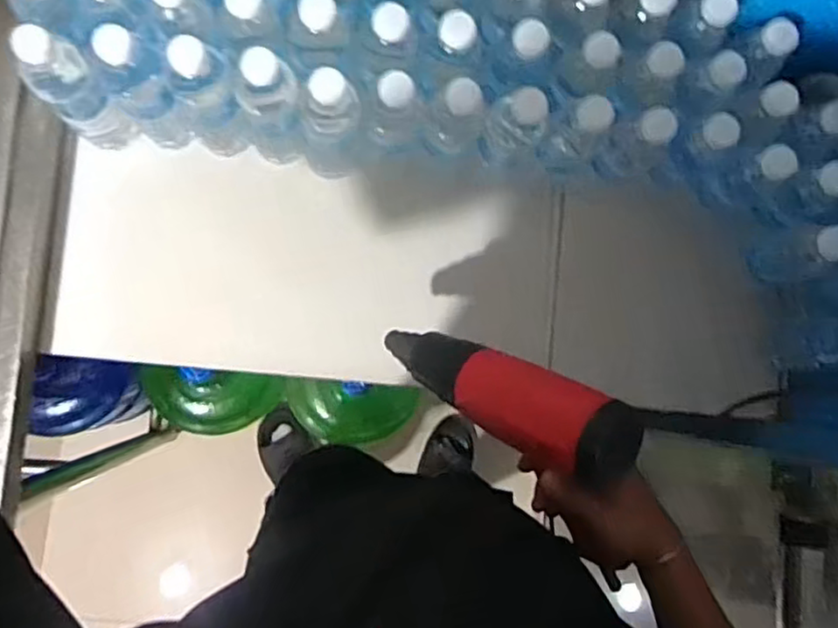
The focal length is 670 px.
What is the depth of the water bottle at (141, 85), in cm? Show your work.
Edge pixels: (107, 22), (170, 147)
Physical size ≈ 14.1 cm
Apparent size = √((170 − 107)² + (147 − 22)²) = 140 px
Depth = focal length × physical size / apparent size = 670 × 14.1 / 140 = 67.5 cm
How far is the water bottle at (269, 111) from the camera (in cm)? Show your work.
Edge pixels: (263, 46), (273, 162)
Physical size ≈ 11.9 cm
Apparent size = √((273 − 263)² + (162 − 46)²) = 116 px
Depth = focal length × physical size / apparent size = 670 × 11.9 / 116 = 68.7 cm
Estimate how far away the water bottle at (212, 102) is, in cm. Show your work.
Edge pixels: (188, 34), (221, 155)
Physical size ≈ 12.8 cm
Apparent size = √((221 − 188)² + (155 − 34)²) = 125 px
Depth = focal length × physical size / apparent size = 670 × 12.8 / 125 = 68.6 cm
